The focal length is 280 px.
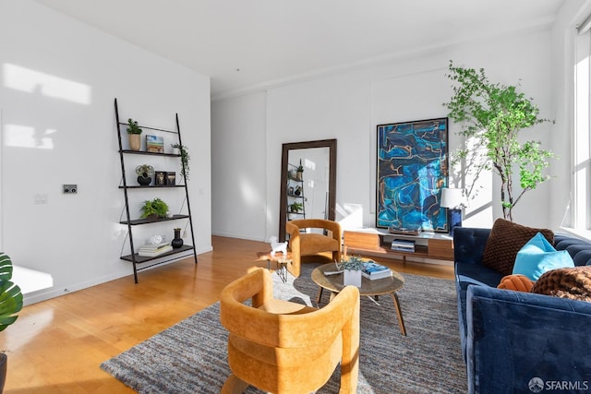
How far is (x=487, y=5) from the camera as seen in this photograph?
3.14 metres

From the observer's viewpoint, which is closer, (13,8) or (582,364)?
(582,364)

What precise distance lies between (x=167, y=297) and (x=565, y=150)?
184 inches

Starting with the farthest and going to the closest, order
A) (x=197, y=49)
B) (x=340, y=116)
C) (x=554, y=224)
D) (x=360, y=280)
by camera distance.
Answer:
(x=340, y=116)
(x=197, y=49)
(x=554, y=224)
(x=360, y=280)

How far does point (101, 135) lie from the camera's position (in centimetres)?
353

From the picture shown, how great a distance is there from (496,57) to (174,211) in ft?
16.9

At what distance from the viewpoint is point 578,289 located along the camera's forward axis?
115 cm

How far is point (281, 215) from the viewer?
544cm

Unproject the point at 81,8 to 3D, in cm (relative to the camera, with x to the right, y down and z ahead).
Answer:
(-235, -207, 309)

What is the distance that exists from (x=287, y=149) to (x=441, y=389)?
439 cm

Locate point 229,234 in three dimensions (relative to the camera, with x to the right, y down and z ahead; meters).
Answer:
(-1.48, 0.85, 6.30)

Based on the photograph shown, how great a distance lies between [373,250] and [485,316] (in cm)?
304

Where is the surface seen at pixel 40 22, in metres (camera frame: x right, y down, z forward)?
(-2.72, -1.86, 2.99)

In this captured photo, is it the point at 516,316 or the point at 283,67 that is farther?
the point at 283,67

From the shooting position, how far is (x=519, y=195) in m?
3.68

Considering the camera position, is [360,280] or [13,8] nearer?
[360,280]

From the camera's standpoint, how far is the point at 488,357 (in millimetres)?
1127

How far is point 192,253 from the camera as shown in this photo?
4723mm

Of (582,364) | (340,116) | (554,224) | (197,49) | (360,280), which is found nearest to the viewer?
(582,364)

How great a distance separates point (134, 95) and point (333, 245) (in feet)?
11.2

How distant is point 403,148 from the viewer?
4324 mm

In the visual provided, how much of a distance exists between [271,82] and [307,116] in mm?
989

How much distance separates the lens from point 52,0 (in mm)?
2941
